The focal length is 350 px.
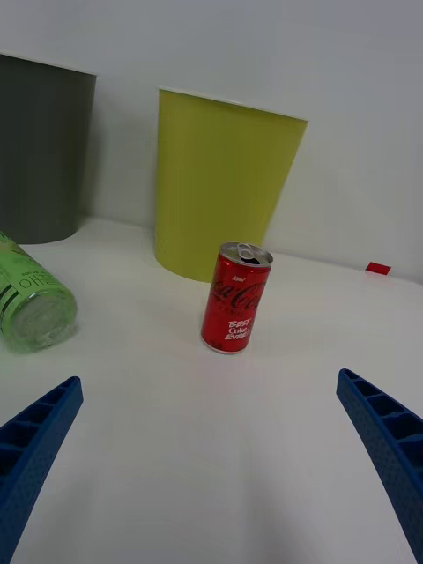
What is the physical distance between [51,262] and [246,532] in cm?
38.1

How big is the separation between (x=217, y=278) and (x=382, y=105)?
0.415m

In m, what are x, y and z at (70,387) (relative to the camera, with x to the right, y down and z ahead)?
(-0.054, 0.041, 0.133)

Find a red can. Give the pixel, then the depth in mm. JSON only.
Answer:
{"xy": [234, 298], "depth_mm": 322}

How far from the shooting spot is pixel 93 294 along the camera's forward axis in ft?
1.329

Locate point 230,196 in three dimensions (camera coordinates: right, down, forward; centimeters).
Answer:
(2.5, -10.5, 42.3)

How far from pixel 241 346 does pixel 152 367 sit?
0.093 meters

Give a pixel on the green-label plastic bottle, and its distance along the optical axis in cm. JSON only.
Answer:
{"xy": [28, 300], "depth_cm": 27.6}

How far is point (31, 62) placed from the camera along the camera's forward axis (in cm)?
37.3

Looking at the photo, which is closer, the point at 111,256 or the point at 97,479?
the point at 97,479

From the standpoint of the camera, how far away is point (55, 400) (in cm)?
12.8

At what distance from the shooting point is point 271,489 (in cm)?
23.6

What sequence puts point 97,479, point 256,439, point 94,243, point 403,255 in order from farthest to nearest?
point 403,255 → point 94,243 → point 256,439 → point 97,479

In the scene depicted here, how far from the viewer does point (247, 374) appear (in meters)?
0.335

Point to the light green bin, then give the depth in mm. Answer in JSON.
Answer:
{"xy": [221, 189], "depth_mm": 418}

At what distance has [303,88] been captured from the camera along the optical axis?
20.27 inches

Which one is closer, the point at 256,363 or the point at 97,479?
the point at 97,479

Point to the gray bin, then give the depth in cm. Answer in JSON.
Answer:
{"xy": [40, 150], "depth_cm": 42.8}

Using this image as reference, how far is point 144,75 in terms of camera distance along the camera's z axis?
516mm

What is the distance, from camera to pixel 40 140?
0.421 meters

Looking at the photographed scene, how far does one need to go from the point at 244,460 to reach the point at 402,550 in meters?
0.109
